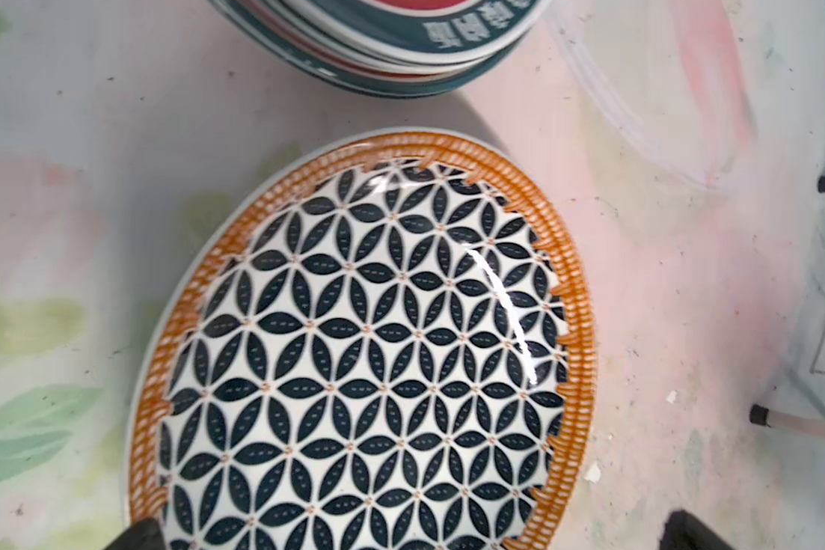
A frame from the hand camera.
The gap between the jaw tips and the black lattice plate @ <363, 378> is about 11.9 cm.
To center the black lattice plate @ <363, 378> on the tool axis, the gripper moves 2.1 cm to the left and 5.8 cm down.
